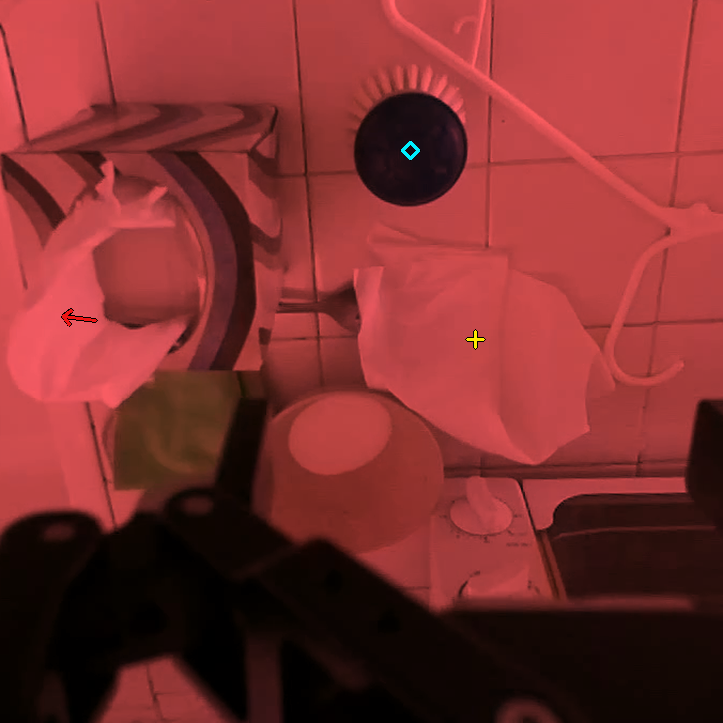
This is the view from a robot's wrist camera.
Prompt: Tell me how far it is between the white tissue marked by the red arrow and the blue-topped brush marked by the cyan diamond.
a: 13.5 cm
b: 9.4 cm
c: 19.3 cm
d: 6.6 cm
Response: c: 19.3 cm

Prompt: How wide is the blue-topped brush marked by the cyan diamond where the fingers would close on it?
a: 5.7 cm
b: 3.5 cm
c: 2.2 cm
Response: a: 5.7 cm

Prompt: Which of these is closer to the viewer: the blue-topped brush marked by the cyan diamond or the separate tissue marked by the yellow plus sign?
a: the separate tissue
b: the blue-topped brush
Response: b: the blue-topped brush

